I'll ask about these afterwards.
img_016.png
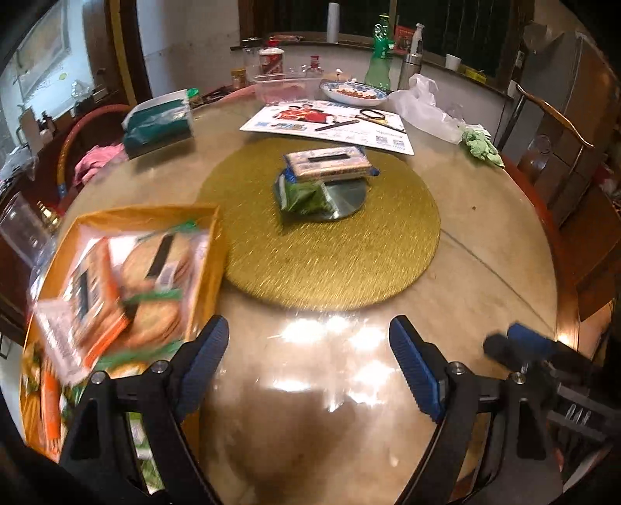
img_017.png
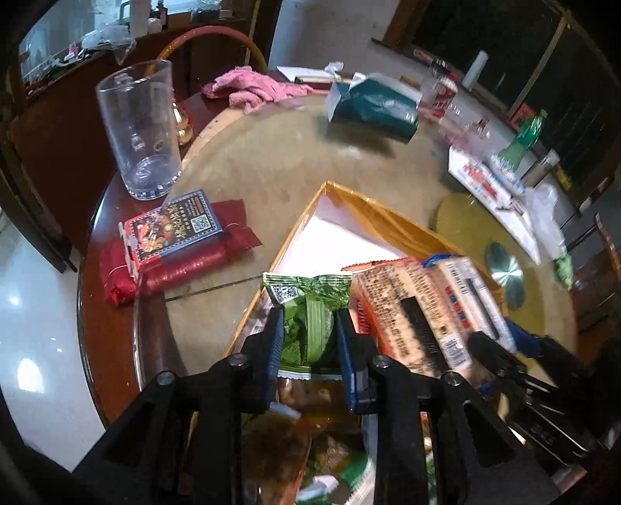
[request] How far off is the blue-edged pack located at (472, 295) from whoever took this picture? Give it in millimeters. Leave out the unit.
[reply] 160
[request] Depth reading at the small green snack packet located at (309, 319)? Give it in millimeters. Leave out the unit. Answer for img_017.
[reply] 113
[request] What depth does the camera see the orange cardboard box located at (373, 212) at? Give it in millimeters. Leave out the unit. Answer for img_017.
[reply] 198
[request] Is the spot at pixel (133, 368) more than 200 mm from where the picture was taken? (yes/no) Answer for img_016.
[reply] no
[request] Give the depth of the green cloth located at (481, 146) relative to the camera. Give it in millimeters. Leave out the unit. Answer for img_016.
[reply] 383
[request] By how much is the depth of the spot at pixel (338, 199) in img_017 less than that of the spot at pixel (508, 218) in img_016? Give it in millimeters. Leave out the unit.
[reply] 124
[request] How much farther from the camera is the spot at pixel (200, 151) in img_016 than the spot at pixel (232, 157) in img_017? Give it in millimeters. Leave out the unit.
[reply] 106
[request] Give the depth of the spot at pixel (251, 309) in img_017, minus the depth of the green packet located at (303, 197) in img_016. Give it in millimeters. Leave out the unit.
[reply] -117
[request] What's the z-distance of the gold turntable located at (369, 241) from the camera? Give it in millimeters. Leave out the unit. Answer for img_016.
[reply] 253
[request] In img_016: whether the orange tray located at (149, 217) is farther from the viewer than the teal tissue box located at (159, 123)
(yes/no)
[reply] no
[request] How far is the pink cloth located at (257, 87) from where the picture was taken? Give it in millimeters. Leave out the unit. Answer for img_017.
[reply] 345
